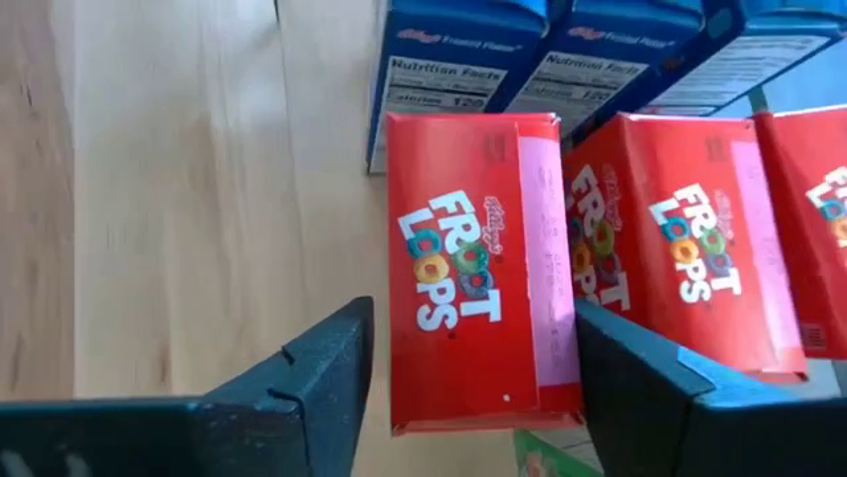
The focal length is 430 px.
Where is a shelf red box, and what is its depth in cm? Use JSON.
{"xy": [483, 333], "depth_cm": 8.8}
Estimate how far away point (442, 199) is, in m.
0.093
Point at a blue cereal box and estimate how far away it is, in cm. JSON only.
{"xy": [457, 41], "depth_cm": 12.5}
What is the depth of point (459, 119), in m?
0.098
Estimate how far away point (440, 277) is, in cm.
9.0
